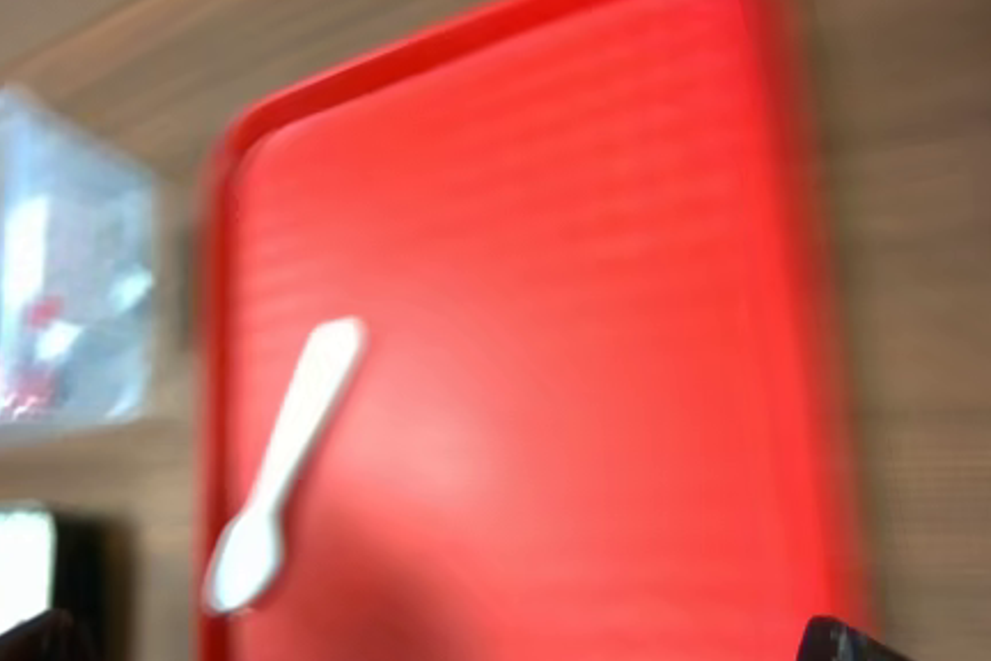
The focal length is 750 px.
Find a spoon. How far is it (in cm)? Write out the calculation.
Location: (244, 570)
Opposite edges: (222, 614), (352, 320)
Size in pixels = sqrt((352 - 222)^2 + (614 - 320)^2) = 321 px
Physical size: about 16.6 cm
Depth = focal length * physical size / size in pixels = 750 * 16.6 / 321 = 38.8 cm
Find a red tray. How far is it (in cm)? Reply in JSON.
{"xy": [508, 193], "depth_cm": 34.2}
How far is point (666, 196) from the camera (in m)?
0.30
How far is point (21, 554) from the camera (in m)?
0.48
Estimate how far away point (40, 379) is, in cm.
38.6
